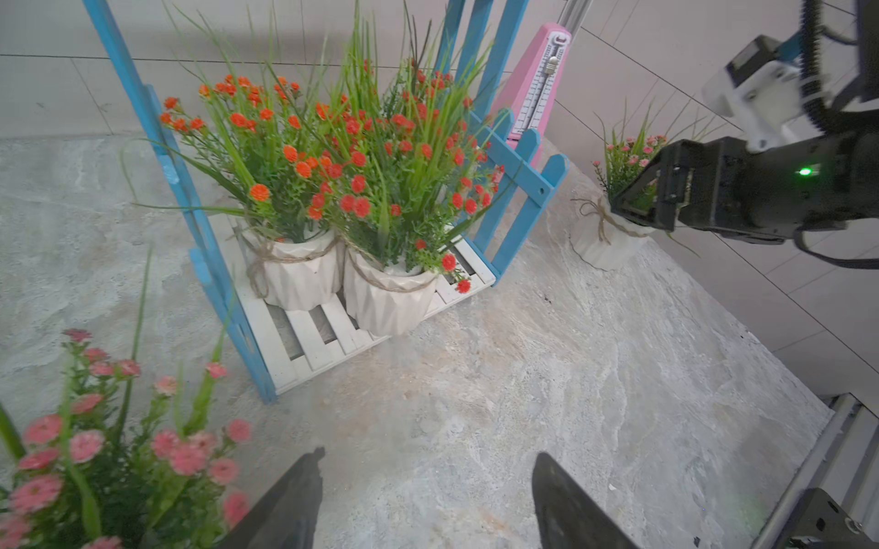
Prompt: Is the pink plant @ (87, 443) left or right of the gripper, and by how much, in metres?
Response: That's 0.121 metres left.

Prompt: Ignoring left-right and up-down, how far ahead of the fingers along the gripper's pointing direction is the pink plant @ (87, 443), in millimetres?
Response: About 10 millimetres, forward only.

